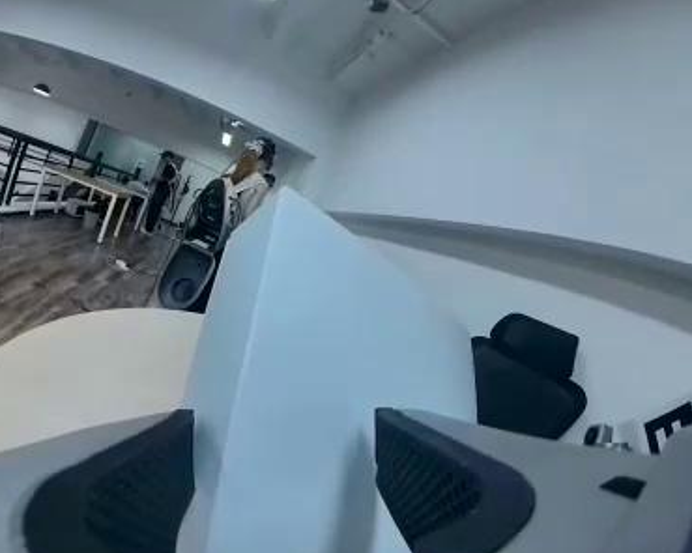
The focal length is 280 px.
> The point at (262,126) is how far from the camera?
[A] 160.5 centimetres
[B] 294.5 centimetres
[B] 294.5 centimetres
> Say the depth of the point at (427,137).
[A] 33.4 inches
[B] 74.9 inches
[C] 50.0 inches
[B] 74.9 inches
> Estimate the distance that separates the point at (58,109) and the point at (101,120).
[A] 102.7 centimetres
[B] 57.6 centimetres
[A] 102.7 centimetres
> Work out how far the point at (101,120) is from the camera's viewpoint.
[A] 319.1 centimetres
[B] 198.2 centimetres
[A] 319.1 centimetres
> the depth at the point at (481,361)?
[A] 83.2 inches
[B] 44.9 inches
[B] 44.9 inches
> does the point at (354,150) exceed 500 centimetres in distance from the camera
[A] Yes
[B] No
[B] No
